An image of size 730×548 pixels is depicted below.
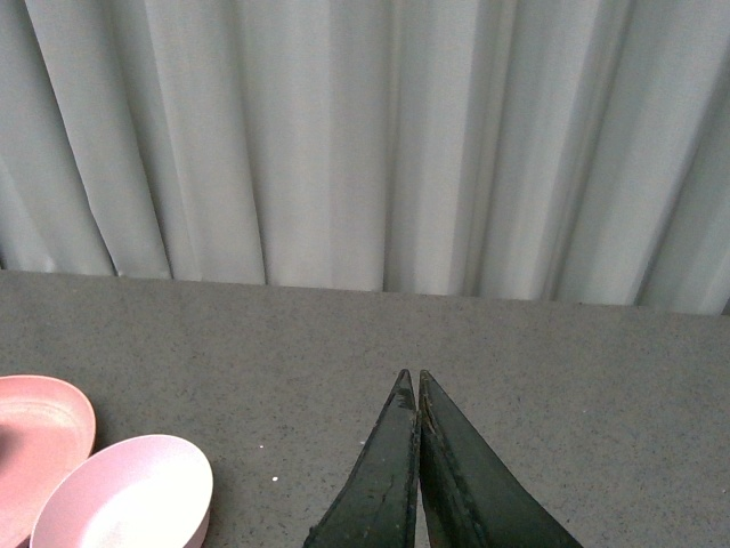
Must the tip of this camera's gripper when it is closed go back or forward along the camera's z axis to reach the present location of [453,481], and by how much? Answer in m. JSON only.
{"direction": "back", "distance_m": 0.032}

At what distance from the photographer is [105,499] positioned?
1.190 ft

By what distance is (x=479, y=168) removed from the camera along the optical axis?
1.936ft

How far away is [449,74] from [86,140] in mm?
441

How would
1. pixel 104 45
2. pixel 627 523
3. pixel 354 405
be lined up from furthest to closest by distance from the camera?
1. pixel 104 45
2. pixel 354 405
3. pixel 627 523

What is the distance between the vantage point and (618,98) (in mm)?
555

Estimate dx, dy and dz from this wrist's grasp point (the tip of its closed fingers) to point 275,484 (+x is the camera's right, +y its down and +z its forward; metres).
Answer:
(-0.087, 0.157, 0.296)

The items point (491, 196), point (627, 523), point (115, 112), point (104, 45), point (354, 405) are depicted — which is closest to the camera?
point (627, 523)

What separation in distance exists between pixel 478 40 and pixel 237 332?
17.37 inches

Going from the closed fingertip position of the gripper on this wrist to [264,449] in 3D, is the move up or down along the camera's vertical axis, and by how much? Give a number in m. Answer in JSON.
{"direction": "down", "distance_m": 0.138}

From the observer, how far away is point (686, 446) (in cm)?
43.4

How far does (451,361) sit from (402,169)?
25.3 centimetres

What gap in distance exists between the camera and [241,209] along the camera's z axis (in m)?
0.607

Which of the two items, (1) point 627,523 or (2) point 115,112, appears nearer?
(1) point 627,523

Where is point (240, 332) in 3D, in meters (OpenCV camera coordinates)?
(-0.159, 0.068, 0.577)

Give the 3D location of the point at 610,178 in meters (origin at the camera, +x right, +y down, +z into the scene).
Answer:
(0.324, -0.133, 0.595)

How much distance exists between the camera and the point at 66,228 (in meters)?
0.643

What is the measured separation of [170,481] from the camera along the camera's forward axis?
0.380 meters

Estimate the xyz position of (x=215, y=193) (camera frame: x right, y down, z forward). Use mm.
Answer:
(-196, -112, 591)

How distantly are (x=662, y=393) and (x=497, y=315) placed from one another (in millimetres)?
206

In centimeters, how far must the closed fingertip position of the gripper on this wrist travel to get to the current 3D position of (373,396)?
40.0

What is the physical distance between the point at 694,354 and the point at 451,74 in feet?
1.469

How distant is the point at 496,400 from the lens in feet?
1.592

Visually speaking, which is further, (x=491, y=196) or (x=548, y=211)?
(x=491, y=196)

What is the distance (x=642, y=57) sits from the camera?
520 mm

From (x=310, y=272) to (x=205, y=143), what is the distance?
22.3cm

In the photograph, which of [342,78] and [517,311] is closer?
[342,78]
